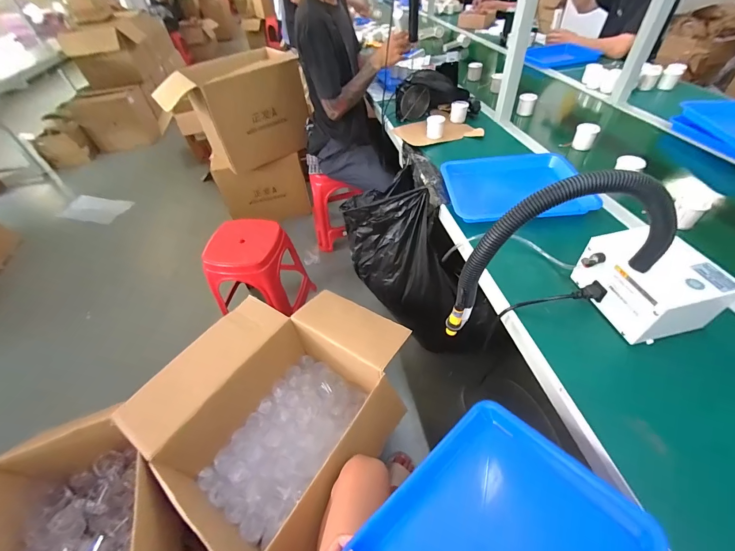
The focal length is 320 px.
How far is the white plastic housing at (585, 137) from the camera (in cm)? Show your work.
Endpoints: (590, 123), (581, 151)
True size ≈ 8.9 cm
Size in pixels = sqrt((590 - 581)^2 + (151 - 123)^2) = 29 px
Depth = focal length * true size / size in pixels = 320 * 8.9 / 29 = 98.2 cm
